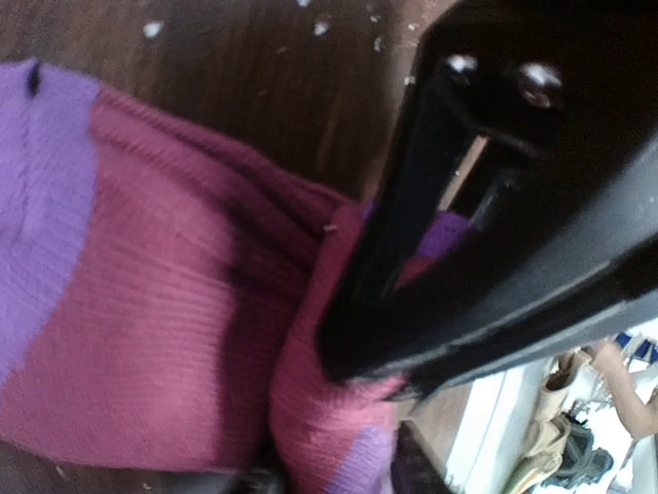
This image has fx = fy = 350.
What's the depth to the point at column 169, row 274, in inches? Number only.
2.5
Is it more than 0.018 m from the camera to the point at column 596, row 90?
Yes
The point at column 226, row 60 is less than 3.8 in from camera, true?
Yes
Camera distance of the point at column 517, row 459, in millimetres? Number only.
472
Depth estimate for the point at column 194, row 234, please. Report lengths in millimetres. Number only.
65
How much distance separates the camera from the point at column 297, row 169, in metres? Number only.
0.084
